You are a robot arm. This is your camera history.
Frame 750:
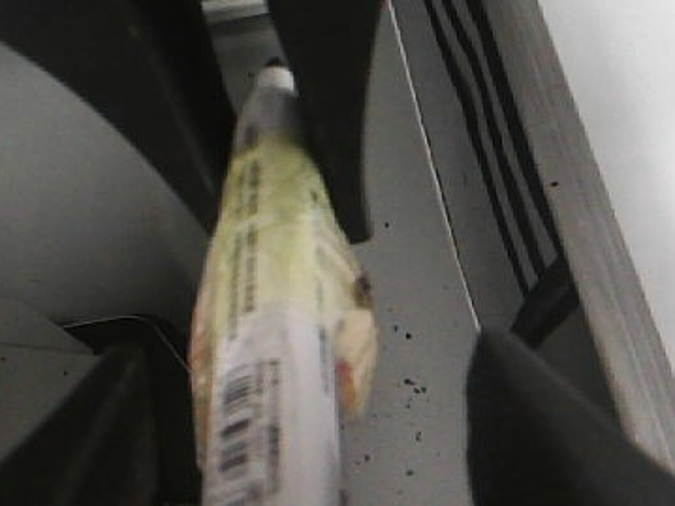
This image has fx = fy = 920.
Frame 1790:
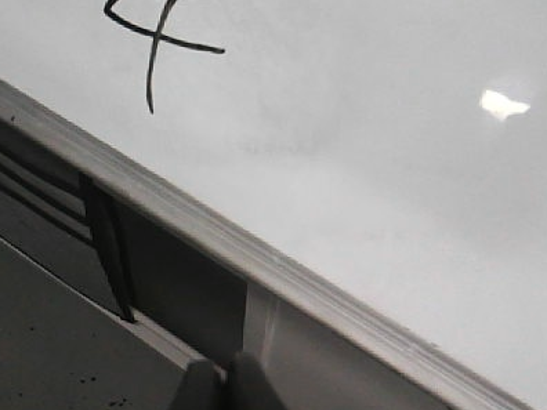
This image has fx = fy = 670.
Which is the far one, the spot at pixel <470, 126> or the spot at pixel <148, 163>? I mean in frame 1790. The spot at pixel <148, 163>.
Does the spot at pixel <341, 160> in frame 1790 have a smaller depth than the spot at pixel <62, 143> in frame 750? Yes.
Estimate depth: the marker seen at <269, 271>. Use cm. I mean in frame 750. ~11.9 centimetres.
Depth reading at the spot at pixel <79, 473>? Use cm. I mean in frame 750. ~8.4 centimetres.
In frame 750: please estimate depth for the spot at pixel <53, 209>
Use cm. ~122.2 centimetres.
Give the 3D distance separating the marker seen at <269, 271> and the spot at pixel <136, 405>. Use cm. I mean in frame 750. ~2.8 centimetres.
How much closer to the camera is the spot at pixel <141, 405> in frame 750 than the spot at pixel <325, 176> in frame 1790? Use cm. 20.6 centimetres.
